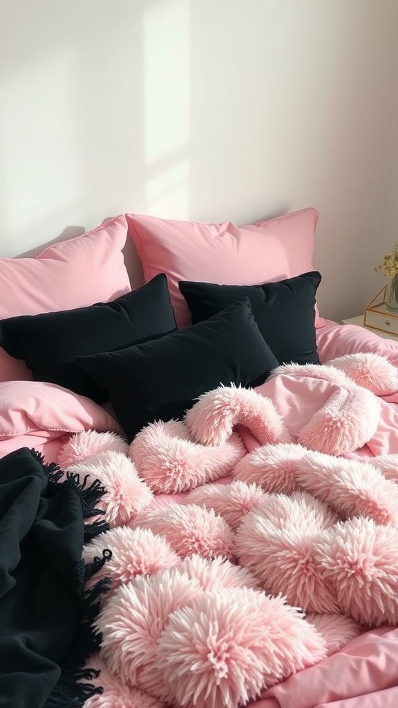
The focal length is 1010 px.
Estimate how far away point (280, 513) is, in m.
2.379
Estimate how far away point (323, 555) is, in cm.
225.0
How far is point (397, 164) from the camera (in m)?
4.220
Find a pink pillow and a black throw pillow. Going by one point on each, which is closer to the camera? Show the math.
Pink pillow: pixel (224, 252), depth ≈ 340.2 cm
Black throw pillow: pixel (181, 366), depth ≈ 287.8 cm
Compare the depths: 287.8 < 340.2
Answer: black throw pillow
